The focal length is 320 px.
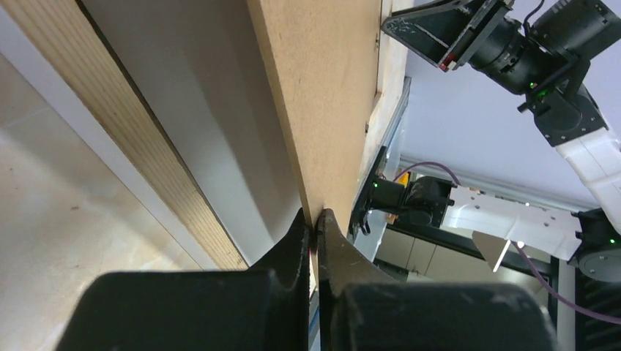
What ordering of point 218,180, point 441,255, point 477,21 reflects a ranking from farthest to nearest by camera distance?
point 441,255
point 477,21
point 218,180

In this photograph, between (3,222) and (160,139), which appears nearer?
(3,222)

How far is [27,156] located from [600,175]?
1.826 feet

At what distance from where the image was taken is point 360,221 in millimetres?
608

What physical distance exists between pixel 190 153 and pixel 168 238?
0.045 metres

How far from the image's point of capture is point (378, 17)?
371mm

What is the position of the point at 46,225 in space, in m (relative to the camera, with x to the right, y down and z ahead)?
(-0.090, 0.017, 0.105)

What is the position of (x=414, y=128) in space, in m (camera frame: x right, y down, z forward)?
(0.275, -0.131, 0.879)

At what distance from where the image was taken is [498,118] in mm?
748

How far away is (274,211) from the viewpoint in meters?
0.271

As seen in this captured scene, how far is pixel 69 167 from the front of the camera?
0.348 feet

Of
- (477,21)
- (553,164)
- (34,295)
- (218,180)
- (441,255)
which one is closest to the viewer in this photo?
(34,295)

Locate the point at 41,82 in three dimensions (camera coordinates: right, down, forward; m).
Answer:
(-0.081, -0.027, 0.092)

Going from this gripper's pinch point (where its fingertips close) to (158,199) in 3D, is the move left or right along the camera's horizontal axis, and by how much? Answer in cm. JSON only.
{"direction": "left", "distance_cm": 7.3}

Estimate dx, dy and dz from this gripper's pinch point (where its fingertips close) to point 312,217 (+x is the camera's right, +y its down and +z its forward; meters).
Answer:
(-0.001, -0.003, -0.025)

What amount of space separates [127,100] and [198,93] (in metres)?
0.037

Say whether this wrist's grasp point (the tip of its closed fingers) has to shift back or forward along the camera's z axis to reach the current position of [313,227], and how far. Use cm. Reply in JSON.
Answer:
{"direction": "back", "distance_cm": 2.8}

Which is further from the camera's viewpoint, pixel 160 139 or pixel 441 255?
pixel 441 255

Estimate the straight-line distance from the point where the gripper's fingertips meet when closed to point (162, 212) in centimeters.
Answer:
7.4

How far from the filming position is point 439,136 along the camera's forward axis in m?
0.865

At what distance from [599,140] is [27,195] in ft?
1.734

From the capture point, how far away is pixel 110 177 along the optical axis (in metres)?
0.122

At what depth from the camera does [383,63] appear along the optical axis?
44.8 centimetres

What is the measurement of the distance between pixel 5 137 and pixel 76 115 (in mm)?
20

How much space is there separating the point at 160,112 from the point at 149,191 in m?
0.036

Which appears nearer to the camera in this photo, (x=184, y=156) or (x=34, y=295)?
(x=34, y=295)

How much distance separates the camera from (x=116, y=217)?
0.129 meters
